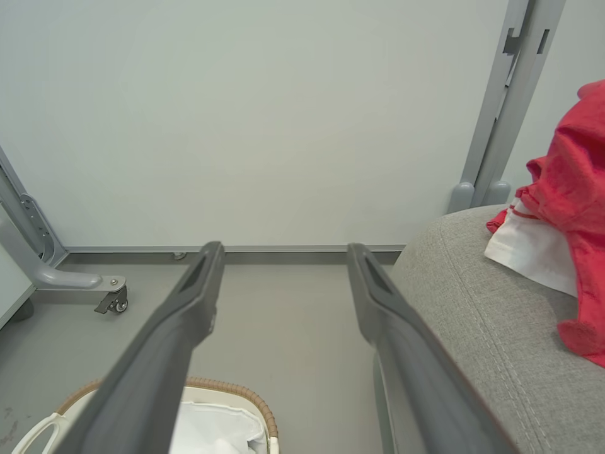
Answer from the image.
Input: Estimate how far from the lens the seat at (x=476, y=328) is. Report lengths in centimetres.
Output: about 26.7 centimetres
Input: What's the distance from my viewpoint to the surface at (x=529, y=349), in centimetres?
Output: about 23.4 centimetres
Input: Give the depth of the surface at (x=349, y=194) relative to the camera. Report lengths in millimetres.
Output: about 660 millimetres
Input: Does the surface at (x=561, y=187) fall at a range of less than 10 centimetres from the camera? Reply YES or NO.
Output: NO
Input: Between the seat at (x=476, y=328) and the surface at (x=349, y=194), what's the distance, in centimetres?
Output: about 42.4 centimetres
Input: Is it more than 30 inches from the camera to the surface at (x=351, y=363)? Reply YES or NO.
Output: NO
